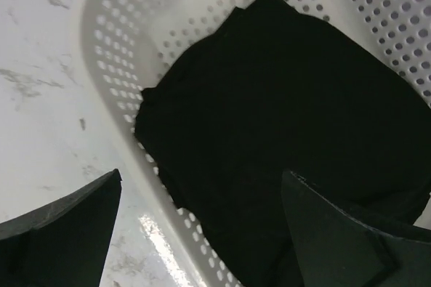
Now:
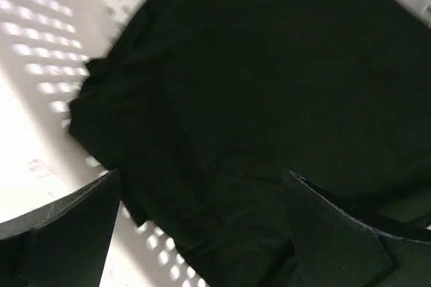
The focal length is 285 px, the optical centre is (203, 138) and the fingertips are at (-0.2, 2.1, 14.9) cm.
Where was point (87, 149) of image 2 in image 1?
[145, 148]
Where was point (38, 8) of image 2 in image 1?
[115, 52]
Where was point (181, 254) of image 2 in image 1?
[207, 238]
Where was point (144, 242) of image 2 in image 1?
[182, 222]
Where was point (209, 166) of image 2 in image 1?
[231, 170]
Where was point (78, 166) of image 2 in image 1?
[140, 160]
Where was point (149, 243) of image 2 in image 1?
[185, 224]
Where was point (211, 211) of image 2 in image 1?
[231, 205]
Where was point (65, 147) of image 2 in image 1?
[132, 145]
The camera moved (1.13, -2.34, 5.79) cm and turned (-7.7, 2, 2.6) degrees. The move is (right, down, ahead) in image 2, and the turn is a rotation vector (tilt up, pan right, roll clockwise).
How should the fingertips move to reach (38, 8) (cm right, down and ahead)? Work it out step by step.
Same point in image 1: (115, 52)
Lens distortion: small
With the camera's turn undone = (115, 52) rotated by (7.7, -2, -2.6) degrees = (94, 12)
Shift in x = 94 - 38 = 56 px
Pixels from centre = 94 - 203 = -109 px
Depth = (focal length * move right - pixels from centre * move ahead) / shift = (285 * 1.13 - (-109) * 5.79) / 56 = (322.05 - (-631.11)) / 56 = 953.16 / 56 = 17.0 cm
Right of the camera ≈ -10.0 cm
Down from the camera ≈ -7.9 cm
From the fingertips = (right, down, depth) - fingertips = (-10.0, -7.9, 17.0) - (-0.2, 2.1, 14.9) = (-9.8, -10.0, 2.1) cm
Between the fingers? no
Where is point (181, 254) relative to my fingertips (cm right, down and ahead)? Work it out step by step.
Same point in image 1: (207, 238)
Lens distortion: small
With the camera's turn undone = (207, 238) rotated by (7.7, -2, -2.6) degrees = (201, 197)
Shift in y = 197 - 254 = -57 px
Pixels from centre = 197 - 138 = 59 px
Depth = (focal length * move down - pixels from centre * move ahead) / shift = (285 * (-2.34) - 59 * 5.79) / (-57) = (-666.9 - 341.61) / (-57) = -1008.51 / (-57) = 17.7 cm
Right of the camera = (x - centre x) * depth / focal length = (181 - 203) * 17.7 / 285 = -1.4 cm
Down from the camera = (y - centre y) * depth / focal length = (254 - 138) * 17.7 / 285 = 7.2 cm
From the fingertips = (right, down, depth) - fingertips = (-1.4, 7.2, 17.7) - (-0.2, 2.1, 14.9) = (-1.2, 5.1, 2.8) cm
Between the fingers? no
